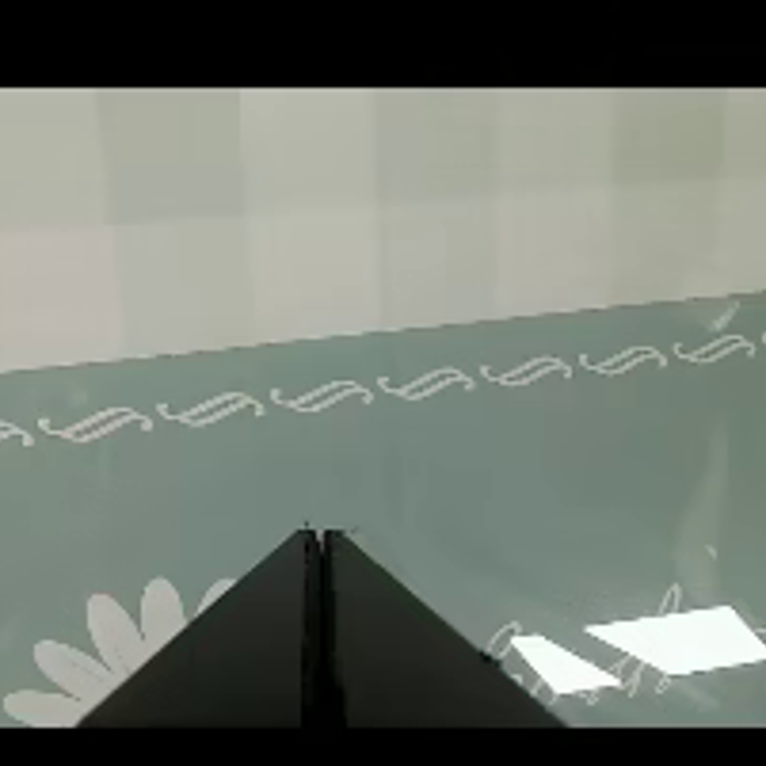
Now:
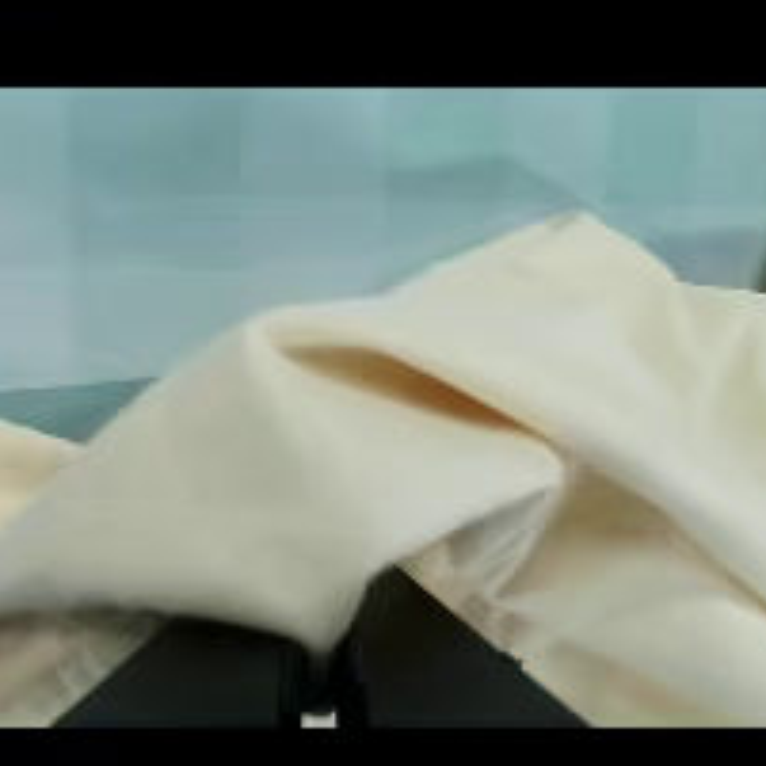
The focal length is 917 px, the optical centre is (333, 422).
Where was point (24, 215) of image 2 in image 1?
[346, 220]
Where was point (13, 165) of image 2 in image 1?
[338, 188]
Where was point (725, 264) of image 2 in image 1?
out of view
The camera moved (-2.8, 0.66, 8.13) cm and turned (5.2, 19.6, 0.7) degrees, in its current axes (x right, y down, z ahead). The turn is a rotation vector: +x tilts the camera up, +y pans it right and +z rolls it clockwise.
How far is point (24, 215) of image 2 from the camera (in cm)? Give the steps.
In image 1: (346, 220)
Lens distortion: small
Without the rotation = (346, 220) rotated by (-5.2, -19.6, -0.7) degrees = (21, 300)
Parallax in y = 300 - 215 = 85 px
Pixels from centre = 300 - 422 = -122 px
Depth = (focal length × move down - pixels from centre × move ahead) / parallax = (917 × 0.66 - (-122) × 8.13) / 85 = (605.22 - (-991.86)) / 85 = 1597.08 / 85 = 18.8 cm
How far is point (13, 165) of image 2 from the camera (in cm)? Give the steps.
In image 1: (338, 188)
Lens distortion: small
Without the rotation = (338, 188) rotated by (-5.2, -19.6, -0.7) degrees = (12, 266)
Parallax in y = 266 - 165 = 101 px
Pixels from centre = 266 - 422 = -156 px
Depth = (focal length × move down - pixels from centre × move ahead) / parallax = (917 × 0.66 - (-156) × 8.13) / 101 = (605.22 - (-1268.28)) / 101 = 1873.5 / 101 = 18.5 cm
